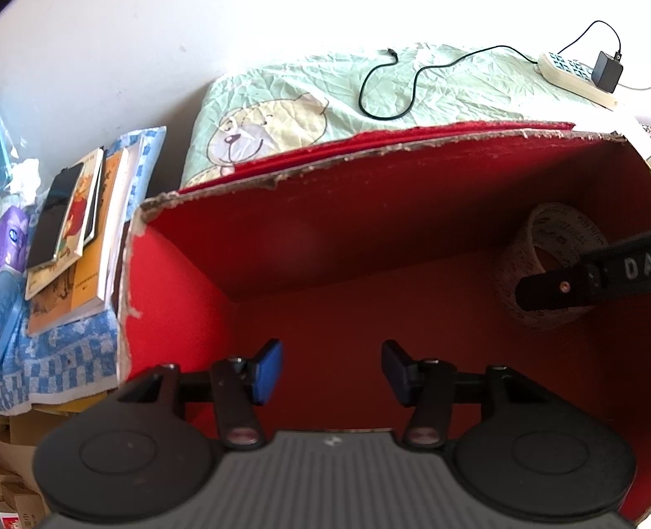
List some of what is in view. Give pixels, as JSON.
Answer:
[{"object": "charger", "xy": [607, 73]}, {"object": "power strip", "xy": [574, 78]}, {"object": "dark phone", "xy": [54, 219]}, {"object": "blue checked cloth", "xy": [64, 356]}]

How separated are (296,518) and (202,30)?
1.445ft

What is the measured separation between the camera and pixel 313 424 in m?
0.182

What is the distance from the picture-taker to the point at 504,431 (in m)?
0.054

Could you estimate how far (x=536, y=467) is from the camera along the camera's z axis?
0.042 m

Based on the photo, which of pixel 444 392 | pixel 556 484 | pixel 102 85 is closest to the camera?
pixel 556 484

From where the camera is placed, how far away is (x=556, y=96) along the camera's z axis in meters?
0.312

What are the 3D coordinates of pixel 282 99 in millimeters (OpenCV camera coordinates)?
(-46, -175, 289)

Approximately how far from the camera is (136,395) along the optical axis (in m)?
0.072

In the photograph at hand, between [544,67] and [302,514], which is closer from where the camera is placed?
[302,514]

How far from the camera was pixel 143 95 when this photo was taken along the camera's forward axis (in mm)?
304

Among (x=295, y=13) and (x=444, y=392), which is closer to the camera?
(x=444, y=392)

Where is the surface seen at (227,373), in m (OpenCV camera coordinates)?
(-0.031, 0.034, 0.088)

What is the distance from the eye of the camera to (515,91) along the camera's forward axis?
30.7 centimetres

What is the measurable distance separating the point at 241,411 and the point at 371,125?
0.868 feet

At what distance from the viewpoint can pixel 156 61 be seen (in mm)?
278

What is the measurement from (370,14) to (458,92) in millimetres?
195

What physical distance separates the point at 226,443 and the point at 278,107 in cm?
30.8
